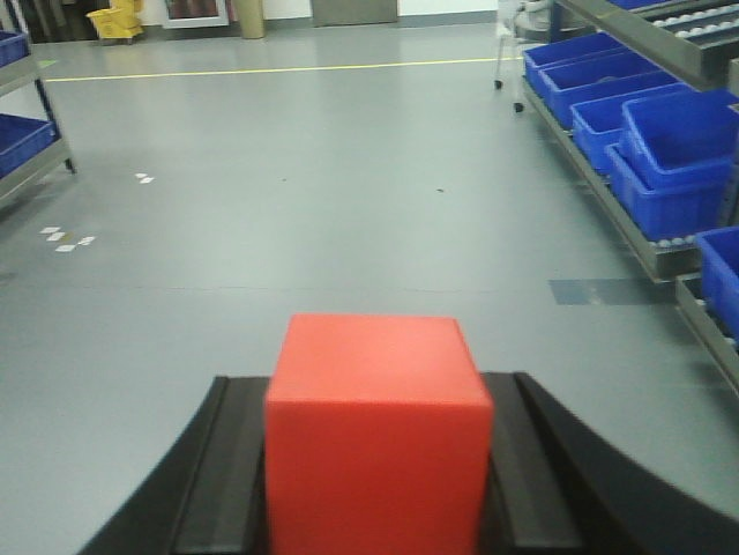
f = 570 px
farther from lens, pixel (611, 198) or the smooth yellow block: No smooth yellow block visible.
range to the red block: 8 centimetres.
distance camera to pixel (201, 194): 250 centimetres.
